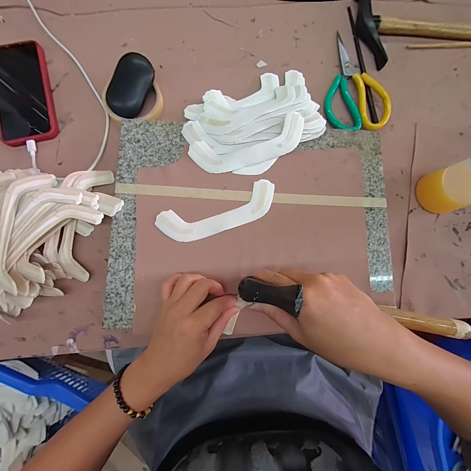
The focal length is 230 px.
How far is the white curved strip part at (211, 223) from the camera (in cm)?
32.6
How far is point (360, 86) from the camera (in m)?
0.375
